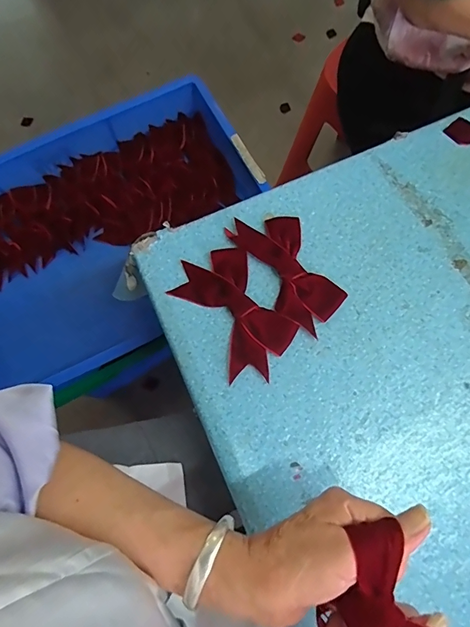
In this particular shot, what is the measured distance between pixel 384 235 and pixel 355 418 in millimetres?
198

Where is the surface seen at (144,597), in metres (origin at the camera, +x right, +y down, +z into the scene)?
(-0.053, 0.167, 0.238)

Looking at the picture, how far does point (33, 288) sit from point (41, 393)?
0.431 m

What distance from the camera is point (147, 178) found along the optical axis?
0.694 m

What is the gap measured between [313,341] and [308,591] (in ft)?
0.721

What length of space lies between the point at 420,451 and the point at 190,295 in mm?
269

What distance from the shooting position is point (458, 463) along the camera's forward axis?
37.2 centimetres

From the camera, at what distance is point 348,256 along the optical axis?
0.435 m

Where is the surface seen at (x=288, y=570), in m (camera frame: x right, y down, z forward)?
(0.033, 0.155, 0.245)

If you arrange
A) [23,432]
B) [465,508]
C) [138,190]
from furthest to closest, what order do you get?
[138,190] > [465,508] > [23,432]

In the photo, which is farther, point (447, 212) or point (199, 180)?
point (199, 180)

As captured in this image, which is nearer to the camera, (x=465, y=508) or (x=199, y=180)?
(x=465, y=508)

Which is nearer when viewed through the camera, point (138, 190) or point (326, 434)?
point (326, 434)

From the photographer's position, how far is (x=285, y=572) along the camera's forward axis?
246 mm

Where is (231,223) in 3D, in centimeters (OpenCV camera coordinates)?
(-0.4, -9.8, 44.2)

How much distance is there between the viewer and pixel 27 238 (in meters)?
0.674

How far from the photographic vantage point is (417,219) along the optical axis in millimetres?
445

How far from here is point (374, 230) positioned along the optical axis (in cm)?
44.2

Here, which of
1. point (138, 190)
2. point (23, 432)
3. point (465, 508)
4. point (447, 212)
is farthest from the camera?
point (138, 190)

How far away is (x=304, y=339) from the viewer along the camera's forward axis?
0.410 meters

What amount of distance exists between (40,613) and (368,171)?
1.559 feet

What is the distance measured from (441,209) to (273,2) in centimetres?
139.2

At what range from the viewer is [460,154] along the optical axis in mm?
465
